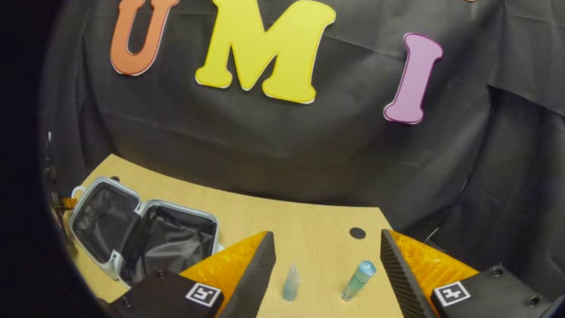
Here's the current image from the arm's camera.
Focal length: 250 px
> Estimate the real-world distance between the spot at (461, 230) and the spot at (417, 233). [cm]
20.7
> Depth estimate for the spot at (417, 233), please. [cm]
94.0
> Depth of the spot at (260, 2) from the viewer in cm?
54.6
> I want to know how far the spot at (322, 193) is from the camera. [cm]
82.5
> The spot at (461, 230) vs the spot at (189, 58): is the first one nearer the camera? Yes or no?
No
